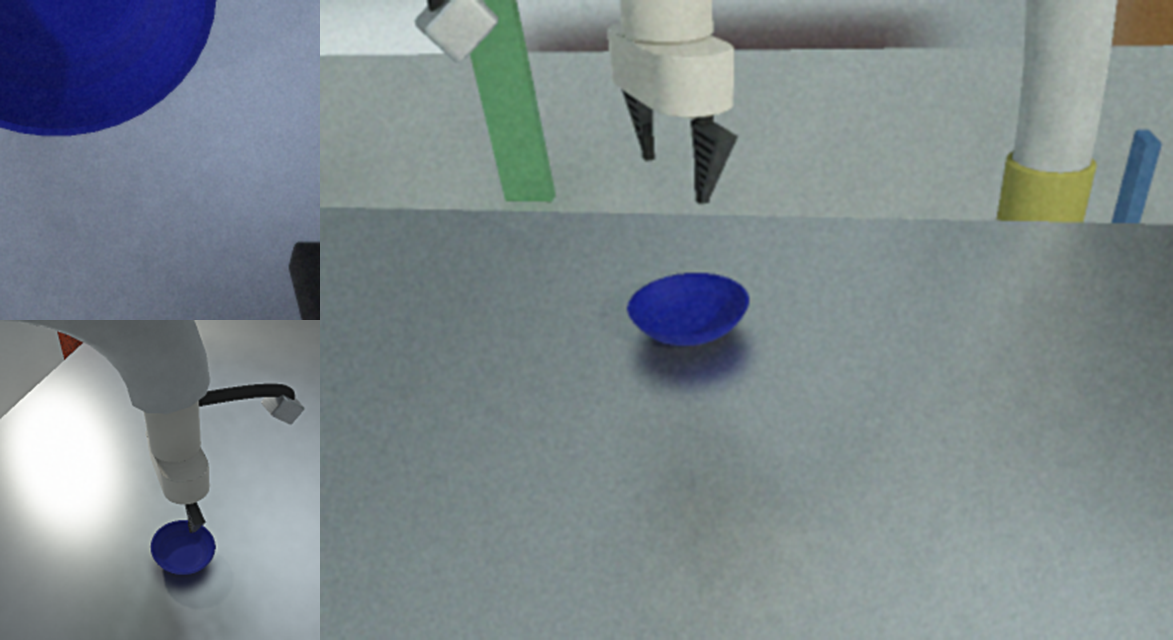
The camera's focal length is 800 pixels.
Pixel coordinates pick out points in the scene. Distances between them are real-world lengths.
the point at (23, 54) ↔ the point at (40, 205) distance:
0.071 metres
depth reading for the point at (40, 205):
0.299 metres
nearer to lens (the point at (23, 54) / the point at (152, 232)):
the point at (23, 54)
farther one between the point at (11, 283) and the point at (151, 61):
the point at (11, 283)
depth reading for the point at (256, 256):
0.327 metres
